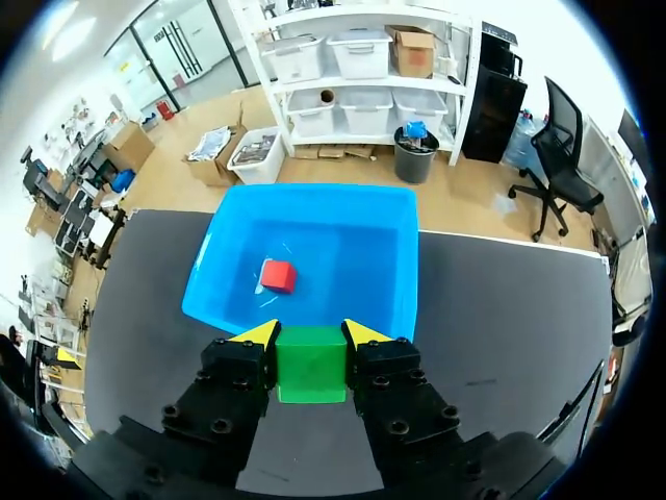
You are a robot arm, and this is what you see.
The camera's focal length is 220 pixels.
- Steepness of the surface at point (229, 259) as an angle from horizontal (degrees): 83
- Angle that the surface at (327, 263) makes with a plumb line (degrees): 88
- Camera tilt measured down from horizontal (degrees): 63
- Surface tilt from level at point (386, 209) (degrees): 88
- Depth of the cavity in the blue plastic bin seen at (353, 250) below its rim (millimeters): 70
